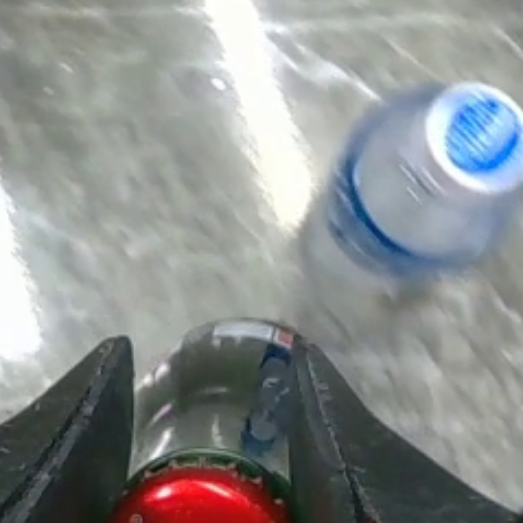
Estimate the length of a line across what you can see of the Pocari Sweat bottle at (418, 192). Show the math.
True size ≈ 6.2 cm
Endpoints: (388, 101), (445, 271)
Size in the image = √((445 - 388)² + (271 - 101)²) = 179 px
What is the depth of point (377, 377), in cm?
44.2
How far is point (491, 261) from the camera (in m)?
0.450
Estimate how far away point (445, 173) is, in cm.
24.6
